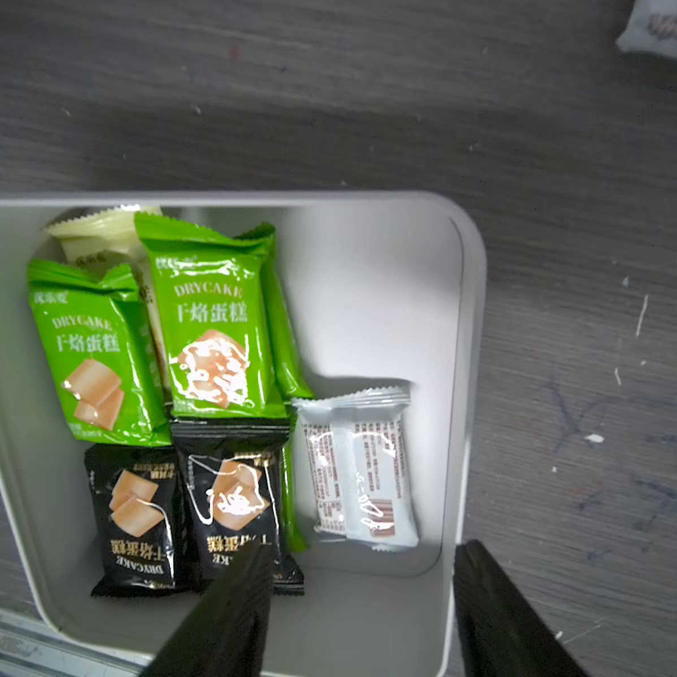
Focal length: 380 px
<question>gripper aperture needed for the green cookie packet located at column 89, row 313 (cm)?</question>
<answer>Probably around 4.5 cm.</answer>
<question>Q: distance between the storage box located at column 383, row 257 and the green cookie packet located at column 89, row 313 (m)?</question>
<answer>I'd say 0.121 m.</answer>
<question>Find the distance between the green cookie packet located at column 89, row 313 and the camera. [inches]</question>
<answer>I'd estimate 6.0 in.</answer>
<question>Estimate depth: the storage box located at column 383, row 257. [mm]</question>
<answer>The camera is 167 mm from the storage box located at column 383, row 257.</answer>
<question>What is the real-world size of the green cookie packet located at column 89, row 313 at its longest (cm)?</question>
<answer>About 7.1 cm, I think.</answer>
